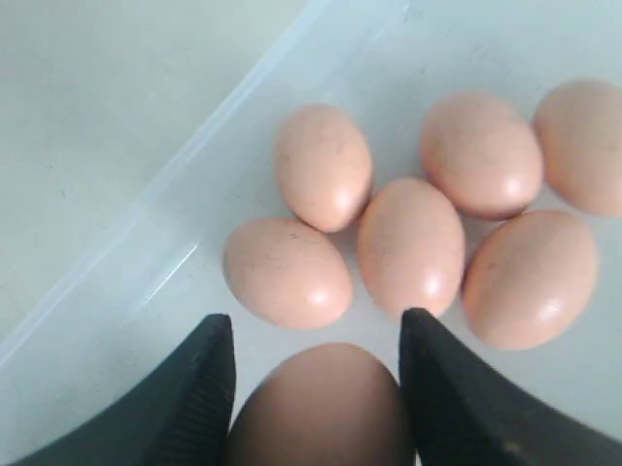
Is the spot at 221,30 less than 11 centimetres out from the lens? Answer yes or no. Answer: No.
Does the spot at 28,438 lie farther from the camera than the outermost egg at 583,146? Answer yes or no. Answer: Yes.
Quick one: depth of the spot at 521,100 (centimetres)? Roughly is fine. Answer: 23 centimetres.
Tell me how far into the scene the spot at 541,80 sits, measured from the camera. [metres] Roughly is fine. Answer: 0.23 metres.
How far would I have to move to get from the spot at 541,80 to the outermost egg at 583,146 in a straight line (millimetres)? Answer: 67 millimetres.
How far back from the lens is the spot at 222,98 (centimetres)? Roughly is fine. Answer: 25 centimetres.
